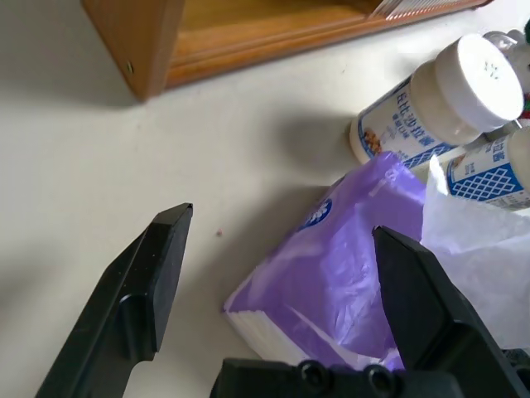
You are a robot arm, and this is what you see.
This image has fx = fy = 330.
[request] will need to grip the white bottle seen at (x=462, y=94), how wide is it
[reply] 1.9 inches.
